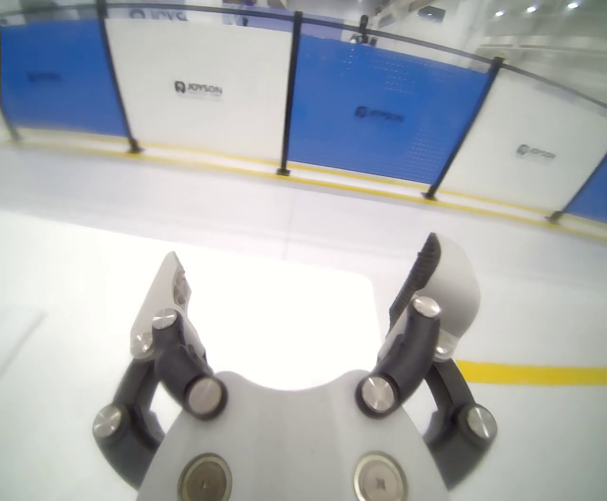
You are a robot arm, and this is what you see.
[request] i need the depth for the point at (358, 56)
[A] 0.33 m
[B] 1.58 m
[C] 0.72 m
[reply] B
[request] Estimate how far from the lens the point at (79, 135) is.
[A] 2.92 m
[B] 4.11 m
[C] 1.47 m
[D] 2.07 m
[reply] D
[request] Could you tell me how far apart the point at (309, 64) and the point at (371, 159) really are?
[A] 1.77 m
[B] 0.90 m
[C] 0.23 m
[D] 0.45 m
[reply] B
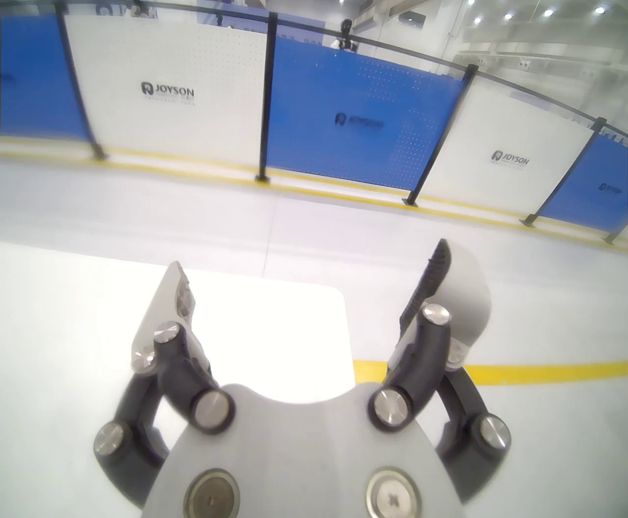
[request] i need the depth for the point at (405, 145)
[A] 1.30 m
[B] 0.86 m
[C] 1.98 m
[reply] C
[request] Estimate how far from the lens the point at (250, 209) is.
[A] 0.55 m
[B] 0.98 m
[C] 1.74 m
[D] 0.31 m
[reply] C
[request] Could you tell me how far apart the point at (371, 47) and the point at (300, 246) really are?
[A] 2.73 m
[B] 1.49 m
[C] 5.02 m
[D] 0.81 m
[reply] B
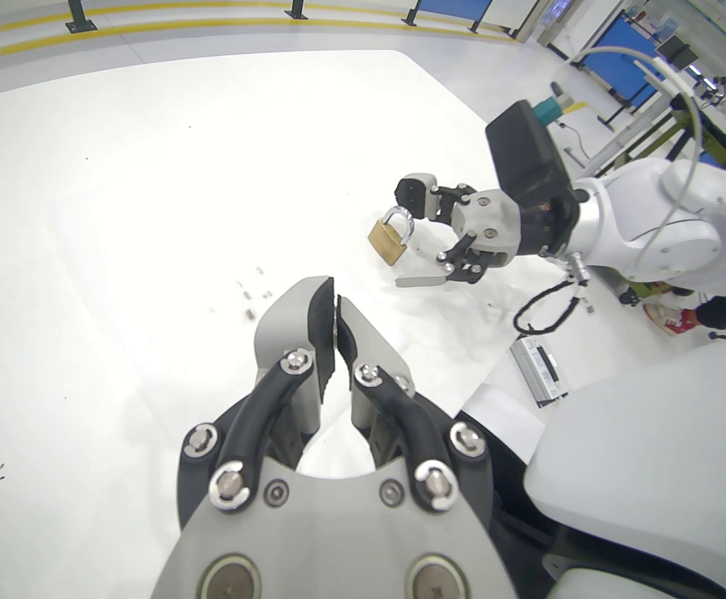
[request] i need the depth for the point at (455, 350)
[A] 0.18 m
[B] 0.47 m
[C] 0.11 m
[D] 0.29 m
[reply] D
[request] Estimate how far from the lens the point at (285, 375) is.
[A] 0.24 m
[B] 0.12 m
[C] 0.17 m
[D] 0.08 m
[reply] D
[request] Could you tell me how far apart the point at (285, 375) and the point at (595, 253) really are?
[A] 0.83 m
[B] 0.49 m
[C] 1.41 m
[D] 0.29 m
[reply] D
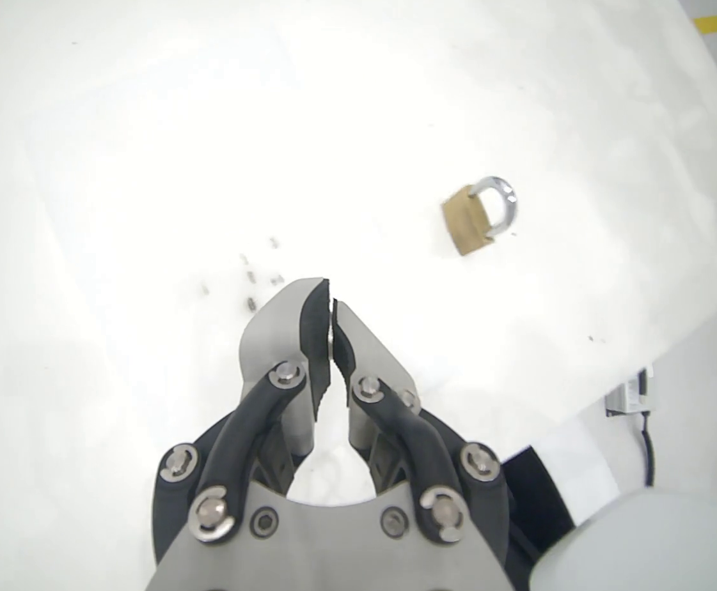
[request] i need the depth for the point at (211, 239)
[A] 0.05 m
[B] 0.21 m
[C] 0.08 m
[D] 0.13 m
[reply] B
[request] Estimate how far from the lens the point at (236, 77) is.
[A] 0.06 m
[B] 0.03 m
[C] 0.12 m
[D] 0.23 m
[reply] D
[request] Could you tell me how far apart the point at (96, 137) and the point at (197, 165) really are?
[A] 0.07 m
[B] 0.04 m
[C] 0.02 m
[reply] A
